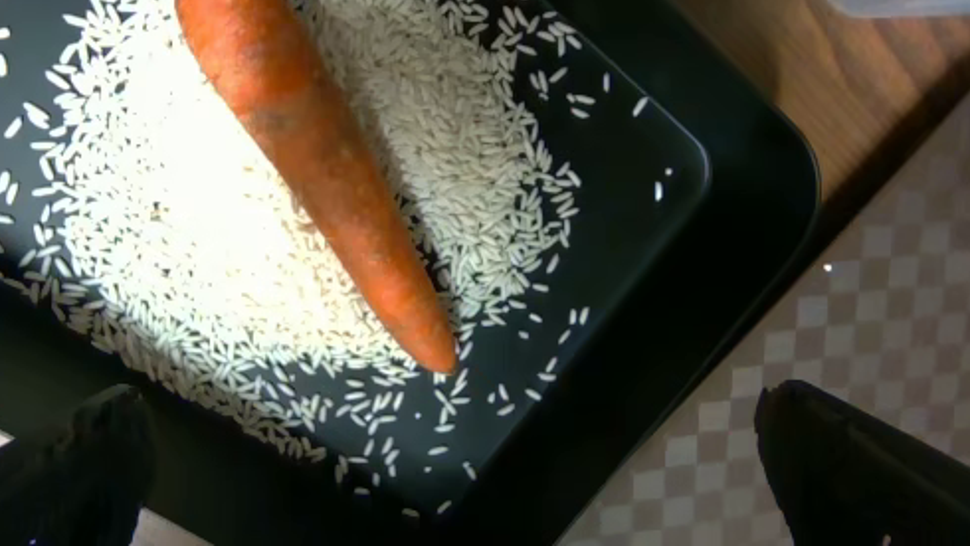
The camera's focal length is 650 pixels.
Would the NumPy slice img[:, :img.shape[1] // 2] include the carrot?

yes

Is the strip of image to the left of the carrot wider than the strip to its right?

no

